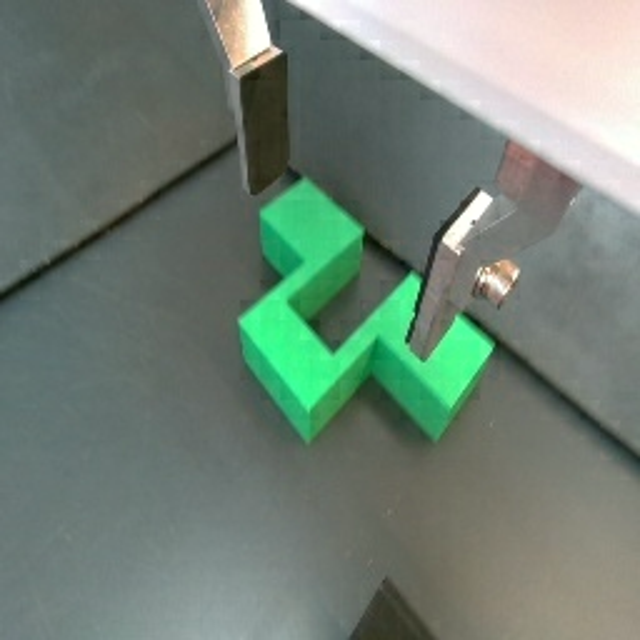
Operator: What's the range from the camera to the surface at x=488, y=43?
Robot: roughly 6 centimetres
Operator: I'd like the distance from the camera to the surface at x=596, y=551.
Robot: roughly 20 centimetres
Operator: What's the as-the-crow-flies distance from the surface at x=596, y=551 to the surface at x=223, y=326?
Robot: roughly 23 centimetres
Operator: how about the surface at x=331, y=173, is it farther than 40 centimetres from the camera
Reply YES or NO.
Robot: NO
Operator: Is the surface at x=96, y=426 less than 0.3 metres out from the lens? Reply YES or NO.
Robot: YES
